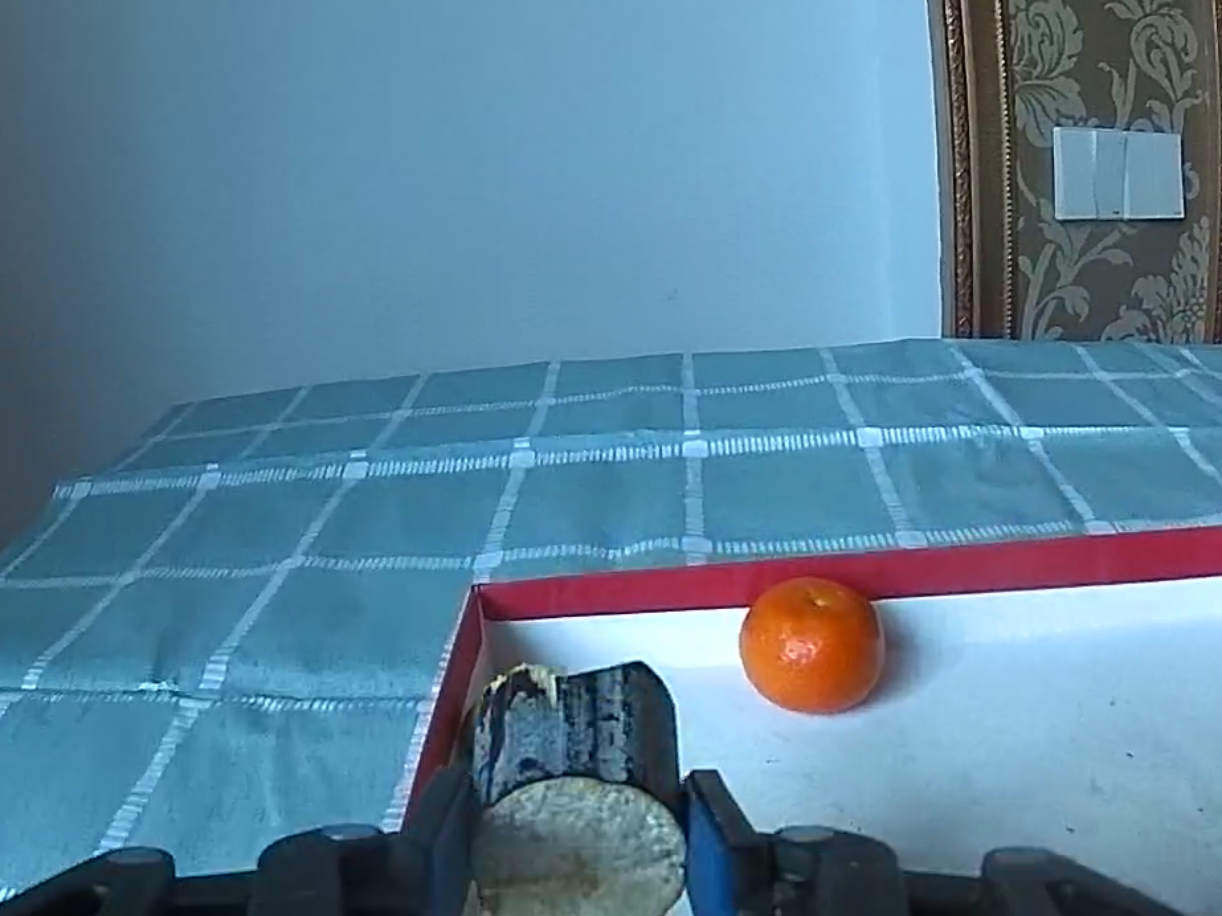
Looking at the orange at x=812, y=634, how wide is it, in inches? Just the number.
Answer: 1.7
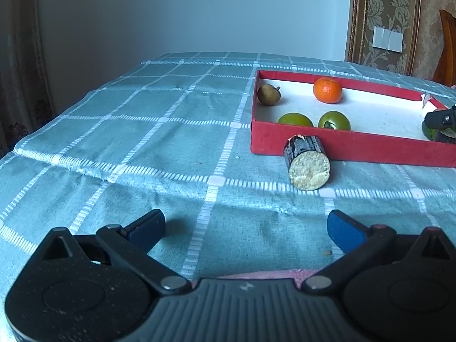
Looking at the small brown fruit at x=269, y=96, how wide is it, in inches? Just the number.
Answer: 1.2
